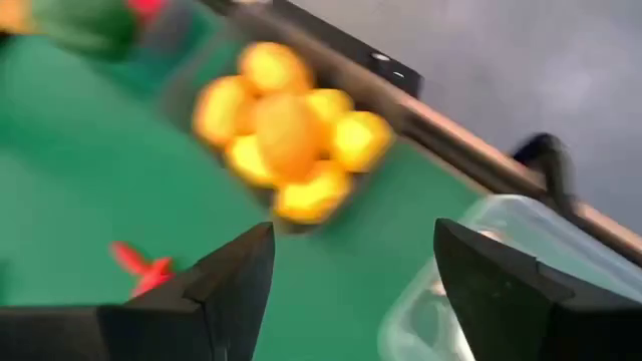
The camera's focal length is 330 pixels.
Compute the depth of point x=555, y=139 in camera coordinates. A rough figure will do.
It's about 28 centimeters away.
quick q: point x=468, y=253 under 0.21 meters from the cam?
yes
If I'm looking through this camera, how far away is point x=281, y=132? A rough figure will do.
About 26 centimeters from the camera.
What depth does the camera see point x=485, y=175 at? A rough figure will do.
Close to 30 centimeters.
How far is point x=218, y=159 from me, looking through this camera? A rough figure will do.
Its depth is about 37 centimeters.
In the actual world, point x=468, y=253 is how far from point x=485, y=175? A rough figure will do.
About 24 centimeters.
